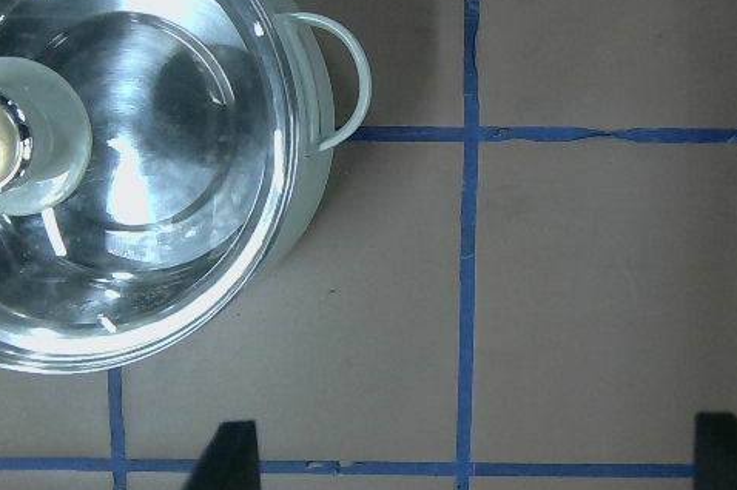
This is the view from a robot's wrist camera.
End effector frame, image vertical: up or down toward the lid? Up.
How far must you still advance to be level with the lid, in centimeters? ~27.4cm.
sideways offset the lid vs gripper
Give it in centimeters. Left 17.0cm.
